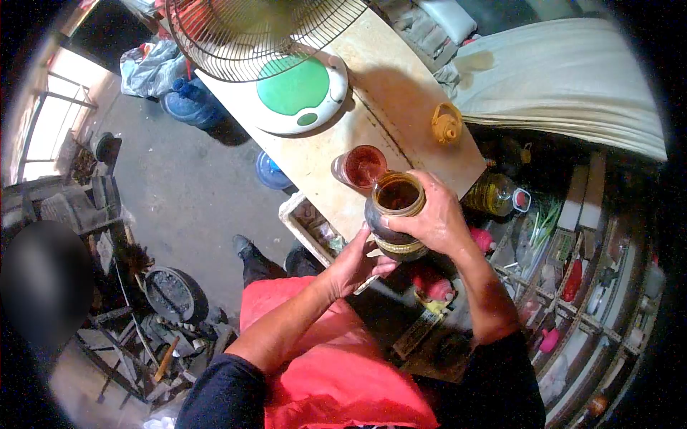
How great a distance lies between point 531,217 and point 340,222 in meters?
1.360

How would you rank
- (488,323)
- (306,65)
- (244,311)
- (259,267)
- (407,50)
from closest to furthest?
1. (488,323)
2. (306,65)
3. (407,50)
4. (244,311)
5. (259,267)

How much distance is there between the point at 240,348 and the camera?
0.872 ft

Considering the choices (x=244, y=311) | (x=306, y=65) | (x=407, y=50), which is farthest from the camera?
(x=244, y=311)

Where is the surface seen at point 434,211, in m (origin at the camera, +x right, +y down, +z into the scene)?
(0.134, -0.009, 0.285)

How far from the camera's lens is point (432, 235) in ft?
0.919

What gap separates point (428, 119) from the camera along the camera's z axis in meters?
0.542

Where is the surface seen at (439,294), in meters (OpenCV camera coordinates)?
(0.543, 0.412, 1.042)

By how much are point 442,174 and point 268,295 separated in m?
0.665

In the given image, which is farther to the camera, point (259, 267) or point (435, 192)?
point (259, 267)

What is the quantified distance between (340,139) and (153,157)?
115.6cm

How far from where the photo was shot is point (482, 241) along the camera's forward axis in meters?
1.088

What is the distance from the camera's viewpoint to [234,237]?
1088 mm

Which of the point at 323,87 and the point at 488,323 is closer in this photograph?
the point at 488,323

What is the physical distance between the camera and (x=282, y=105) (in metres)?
0.423

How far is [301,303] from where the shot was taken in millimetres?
341

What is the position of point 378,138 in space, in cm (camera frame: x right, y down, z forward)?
(10.2, -20.1, 52.8)

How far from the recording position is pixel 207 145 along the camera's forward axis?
978 millimetres

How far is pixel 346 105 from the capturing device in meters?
0.496

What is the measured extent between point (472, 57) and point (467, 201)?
1.037m

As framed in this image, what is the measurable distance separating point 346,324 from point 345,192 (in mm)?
334

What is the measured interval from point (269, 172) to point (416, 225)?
66.7 cm

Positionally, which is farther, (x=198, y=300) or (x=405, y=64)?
(x=198, y=300)
